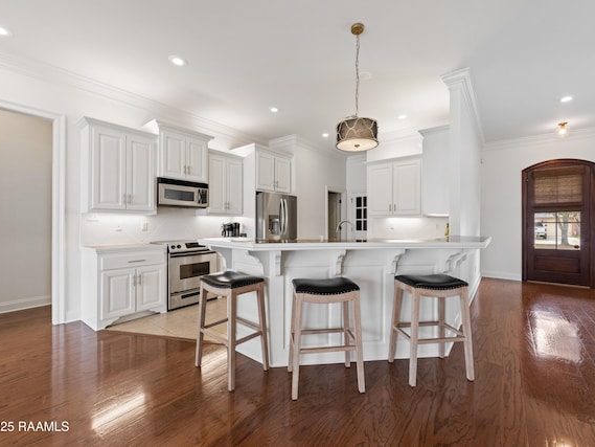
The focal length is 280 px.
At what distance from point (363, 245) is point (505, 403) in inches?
52.3

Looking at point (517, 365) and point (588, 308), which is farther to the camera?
point (588, 308)

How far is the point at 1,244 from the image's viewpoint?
3.87m

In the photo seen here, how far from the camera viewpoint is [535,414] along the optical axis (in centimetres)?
164

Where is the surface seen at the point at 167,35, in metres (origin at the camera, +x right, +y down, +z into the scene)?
(-1.16, -1.69, 2.62)

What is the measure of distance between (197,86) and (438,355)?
395 cm

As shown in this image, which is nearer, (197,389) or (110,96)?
(197,389)

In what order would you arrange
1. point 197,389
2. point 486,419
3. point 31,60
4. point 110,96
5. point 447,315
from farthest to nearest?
point 110,96 > point 31,60 > point 447,315 > point 197,389 > point 486,419

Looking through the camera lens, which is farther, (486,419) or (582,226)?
(582,226)

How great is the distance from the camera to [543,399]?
1.77 m

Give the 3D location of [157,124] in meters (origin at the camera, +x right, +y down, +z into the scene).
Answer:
(-1.84, -1.31, 3.85)

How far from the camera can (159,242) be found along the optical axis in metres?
3.99

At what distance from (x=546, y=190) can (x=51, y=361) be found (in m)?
7.44

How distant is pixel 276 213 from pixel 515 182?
185 inches

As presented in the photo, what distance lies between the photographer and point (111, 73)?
335 cm

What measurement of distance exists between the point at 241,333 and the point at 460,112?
3.17 meters

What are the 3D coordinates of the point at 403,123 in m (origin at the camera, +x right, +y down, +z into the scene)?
(1.80, -1.70, 4.74)

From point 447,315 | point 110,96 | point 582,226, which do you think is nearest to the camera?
point 447,315

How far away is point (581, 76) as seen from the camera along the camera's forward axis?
307cm

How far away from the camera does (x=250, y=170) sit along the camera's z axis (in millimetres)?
4938

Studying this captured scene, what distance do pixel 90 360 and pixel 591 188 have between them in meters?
7.44

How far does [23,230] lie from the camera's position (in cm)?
404

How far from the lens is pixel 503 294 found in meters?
4.38
